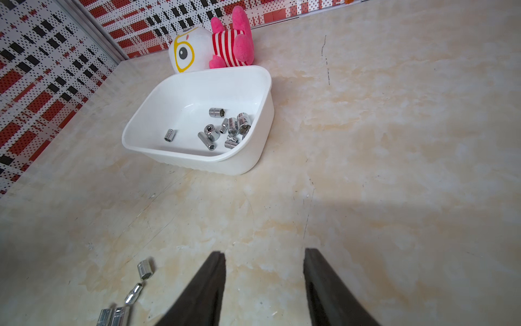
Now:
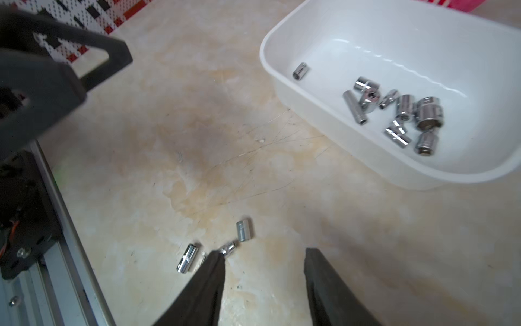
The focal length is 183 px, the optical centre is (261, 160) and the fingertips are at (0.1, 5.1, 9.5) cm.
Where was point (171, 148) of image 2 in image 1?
[82, 243]
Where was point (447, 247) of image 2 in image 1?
[274, 194]
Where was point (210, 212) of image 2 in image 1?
[120, 274]
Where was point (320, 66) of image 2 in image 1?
[183, 126]
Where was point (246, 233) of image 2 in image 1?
[145, 270]
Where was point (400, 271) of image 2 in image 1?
[252, 227]
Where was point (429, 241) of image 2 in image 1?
[264, 197]
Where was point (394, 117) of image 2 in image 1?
[229, 134]
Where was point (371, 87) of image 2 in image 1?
[210, 124]
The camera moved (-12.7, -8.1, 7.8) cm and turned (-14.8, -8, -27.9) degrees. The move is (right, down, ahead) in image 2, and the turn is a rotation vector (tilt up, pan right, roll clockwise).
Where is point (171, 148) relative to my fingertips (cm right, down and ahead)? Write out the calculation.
In image 1: (82, 243)
Lens distortion: small
With the camera's turn undone = (82, 243) rotated by (14.8, 8, 27.9) degrees = (124, 113)
Shift in x = 124 - 171 = -47 px
Pixels from centre = 124 - 261 = -137 px
Depth = (focal length · move right - pixels from centre · move ahead) / shift = (183 · (-12.7) - (-137) · 7.8) / (-47) = (-2324.1 - (-1068.6)) / (-47) = -1255.5 / (-47) = 26.7 cm
Right of the camera = (x - centre x) · depth / focal length = (171 - 261) · 26.7 / 183 = -13.1 cm
Down from the camera = (y - centre y) · depth / focal length = (148 - 160) · 26.7 / 183 = -1.8 cm
Offset = (right, down, depth) - fingertips = (-13.1, -1.8, 26.7) - (0.1, 5.1, 9.5) = (-13.2, -6.9, 17.2) cm
Between the fingers? no
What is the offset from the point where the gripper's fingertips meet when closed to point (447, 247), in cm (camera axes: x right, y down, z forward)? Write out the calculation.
In image 1: (274, 194)
Lens distortion: small
With the camera's turn undone = (274, 194) rotated by (14.8, 8, 27.9) degrees = (293, 157)
Shift in x = 293 - 447 = -154 px
Pixels from centre = 293 - 261 = 32 px
Depth = (focal length · move right - pixels from centre · move ahead) / shift = (183 · (-12.7) - 32 · 7.8) / (-154) = (-2324.1 - 249.6) / (-154) = -2573.7 / (-154) = 16.7 cm
Right of the camera ≈ 17.1 cm
Down from the camera ≈ 7.5 cm
Offset = (right, down, depth) - fingertips = (17.1, 7.5, 16.7) - (0.1, 5.1, 9.5) = (17.0, 2.4, 7.2) cm
Between the fingers? no
